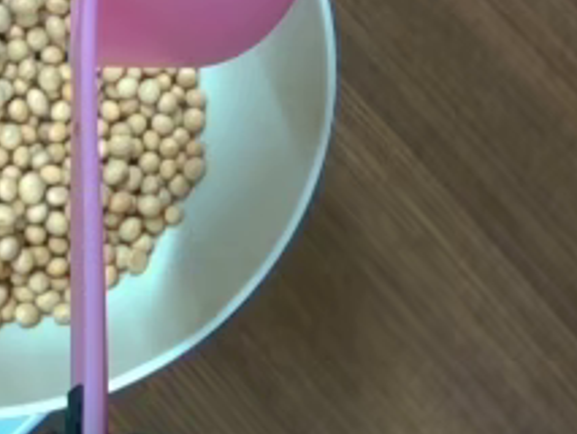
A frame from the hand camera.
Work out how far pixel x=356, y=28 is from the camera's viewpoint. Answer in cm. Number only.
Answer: 33.0
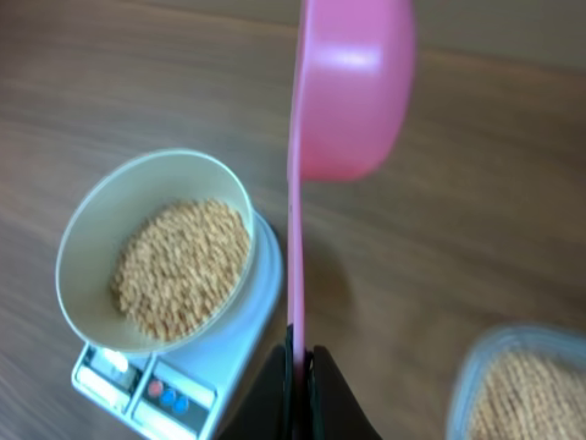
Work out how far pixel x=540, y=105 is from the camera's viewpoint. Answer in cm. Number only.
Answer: 39.1
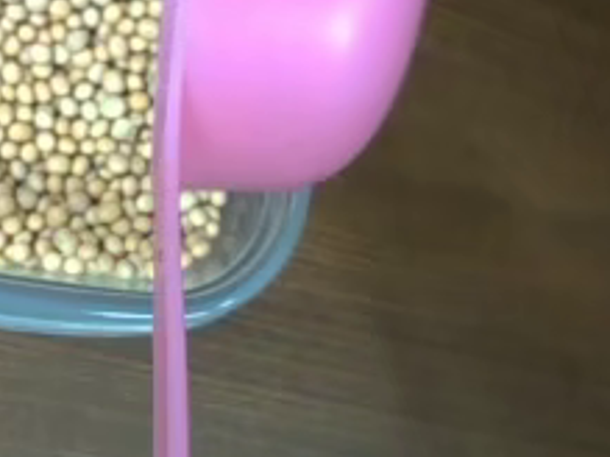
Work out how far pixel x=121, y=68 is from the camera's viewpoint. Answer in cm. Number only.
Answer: 27.5
